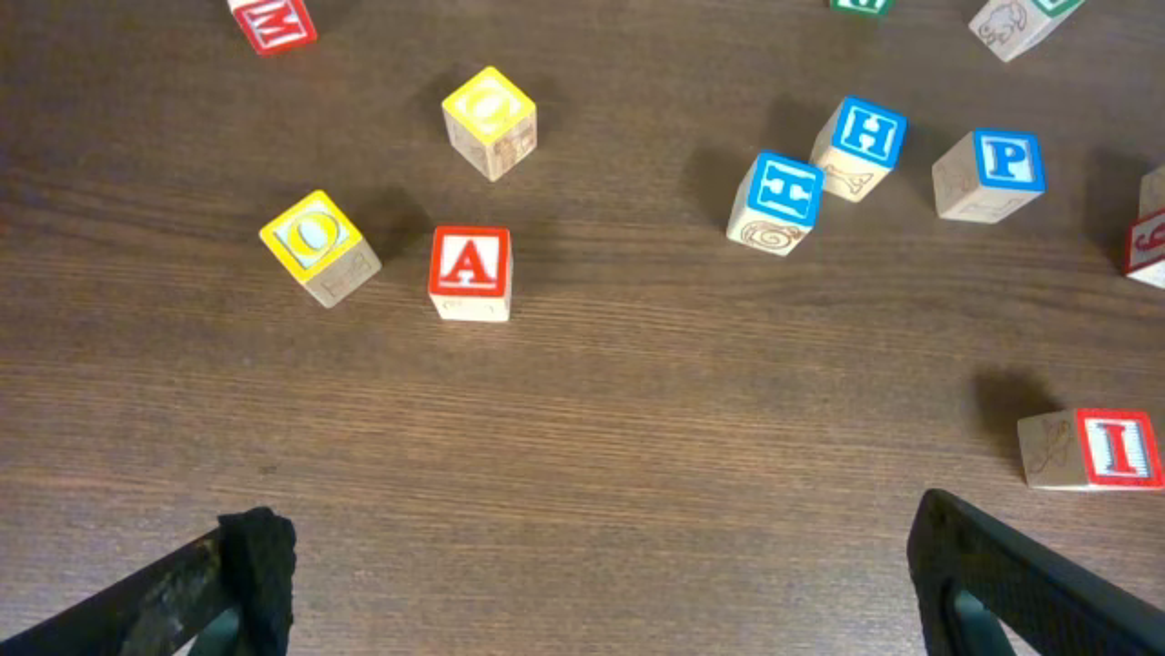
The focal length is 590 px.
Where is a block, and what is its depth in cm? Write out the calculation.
Position in the image: (314, 237)
Opposite edges: (289, 210), (355, 288)
Size in the image = sqrt((355 - 289)^2 + (288 - 210)^2) = 102 px
True size ≈ 4.0 cm
Distance from the camera = focal length * true size / size in the image = 590 * 4.0 / 102 = 23.1 cm
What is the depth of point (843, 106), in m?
0.269
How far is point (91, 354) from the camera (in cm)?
24.7
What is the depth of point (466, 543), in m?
0.233
